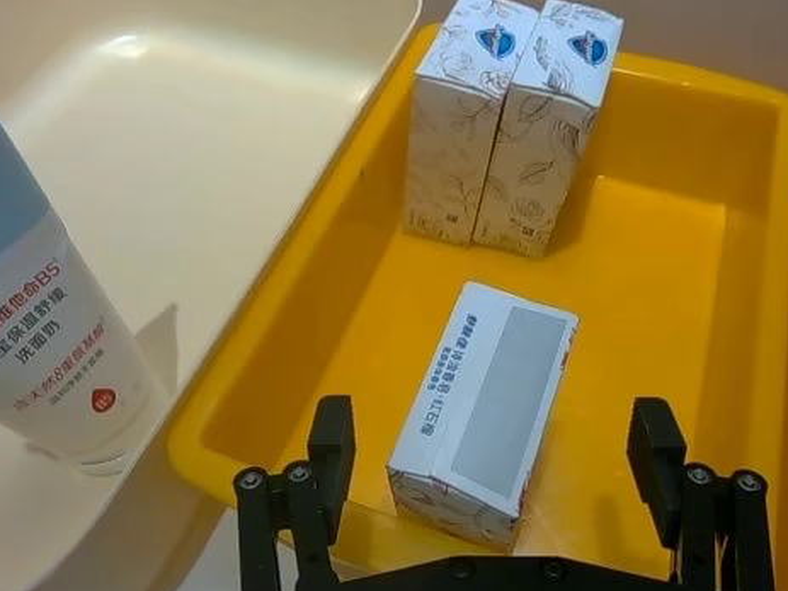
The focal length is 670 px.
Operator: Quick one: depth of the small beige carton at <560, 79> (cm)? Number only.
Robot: 25.1
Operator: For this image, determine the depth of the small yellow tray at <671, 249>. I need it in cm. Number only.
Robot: 33.4
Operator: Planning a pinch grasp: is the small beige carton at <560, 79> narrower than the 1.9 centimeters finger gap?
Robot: No.
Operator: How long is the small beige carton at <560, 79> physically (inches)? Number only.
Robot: 4.4
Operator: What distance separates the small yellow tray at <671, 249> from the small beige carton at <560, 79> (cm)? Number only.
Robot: 12.3
